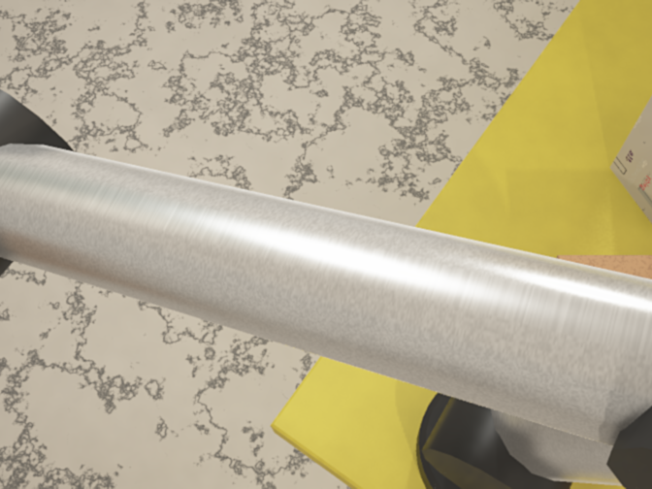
The spot at [562, 487] is how far from the camera (centimetres)? ~34.2 cm
How much distance separates the camera from the spot at [16, 258] (centimetres)? ~32.4 cm
Of the two, the spot at [180, 0] and the spot at [617, 172], which is closest to the camera? the spot at [617, 172]
